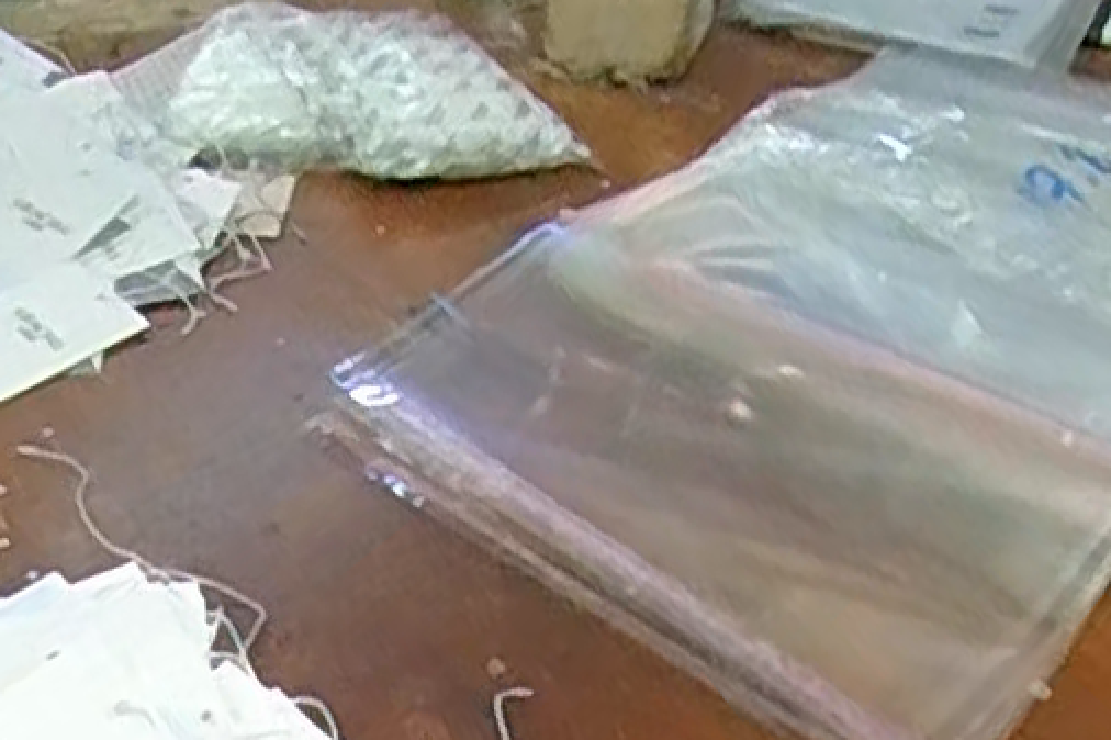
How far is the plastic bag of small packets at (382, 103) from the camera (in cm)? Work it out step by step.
Endpoints: (112, 82), (555, 112)
Physical size ≈ 28.3 cm
Apparent size = √((555 − 112)² + (112 − 82)²) = 444 px
Focal length ≈ 1380 px
Depth = focal length × physical size / apparent size = 1380 × 28.3 / 444 = 88.0 cm
